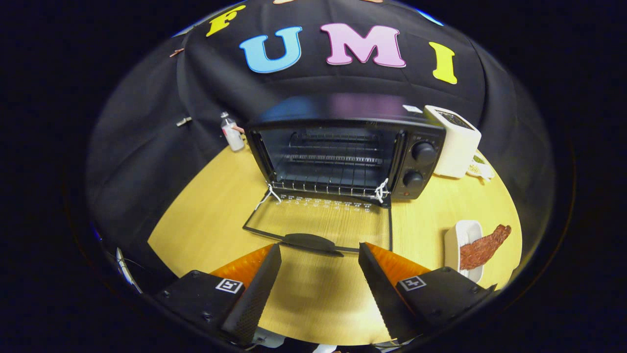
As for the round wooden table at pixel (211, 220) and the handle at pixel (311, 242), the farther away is the round wooden table.
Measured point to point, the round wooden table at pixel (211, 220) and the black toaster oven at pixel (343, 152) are 390 millimeters apart.
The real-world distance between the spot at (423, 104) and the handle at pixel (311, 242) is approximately 809 millimeters.
